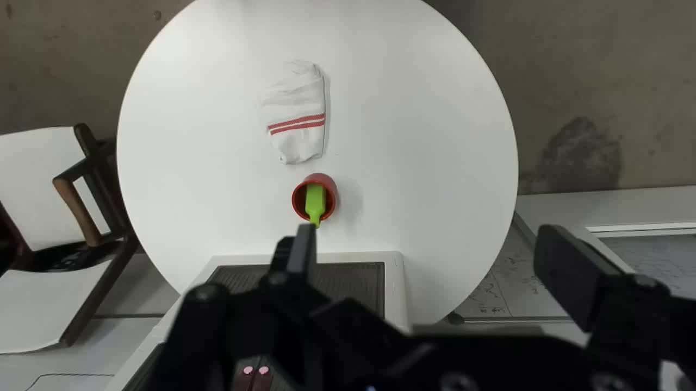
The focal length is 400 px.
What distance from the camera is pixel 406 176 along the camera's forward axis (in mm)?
861

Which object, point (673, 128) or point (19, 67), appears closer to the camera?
point (673, 128)

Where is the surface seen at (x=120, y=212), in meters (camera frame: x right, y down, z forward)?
(-0.806, 0.057, 1.415)

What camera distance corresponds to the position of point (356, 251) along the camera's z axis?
36.80 inches

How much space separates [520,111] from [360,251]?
92.0 cm

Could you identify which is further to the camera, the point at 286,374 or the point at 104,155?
the point at 104,155

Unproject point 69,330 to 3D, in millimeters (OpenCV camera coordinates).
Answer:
(-871, 419, 1246)

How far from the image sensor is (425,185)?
2.831 ft

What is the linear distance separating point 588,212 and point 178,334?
152.6 cm

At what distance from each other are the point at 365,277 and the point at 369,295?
2.53 inches

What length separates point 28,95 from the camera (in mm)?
1731

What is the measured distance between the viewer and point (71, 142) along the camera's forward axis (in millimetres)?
1401

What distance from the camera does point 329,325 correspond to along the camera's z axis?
90mm

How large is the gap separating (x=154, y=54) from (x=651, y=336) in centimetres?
93.9

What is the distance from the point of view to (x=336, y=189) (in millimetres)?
876

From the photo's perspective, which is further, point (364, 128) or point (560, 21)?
point (560, 21)

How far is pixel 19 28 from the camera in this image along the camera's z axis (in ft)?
5.344

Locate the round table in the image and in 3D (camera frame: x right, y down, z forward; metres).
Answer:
[418, 136], at (0.146, -0.125, 0.828)
